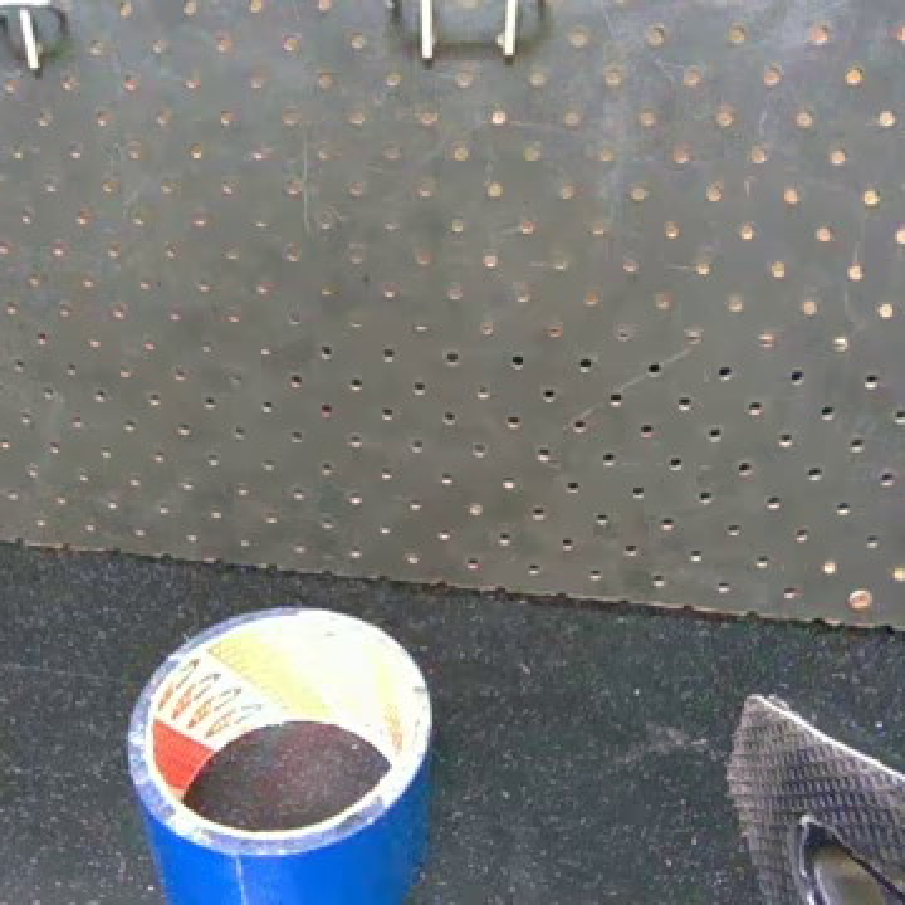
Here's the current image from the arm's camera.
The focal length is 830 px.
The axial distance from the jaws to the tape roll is 15 cm.
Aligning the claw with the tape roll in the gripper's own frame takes 3 cm to the left and 15 cm down.
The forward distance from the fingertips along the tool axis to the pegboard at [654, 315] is 23 cm.
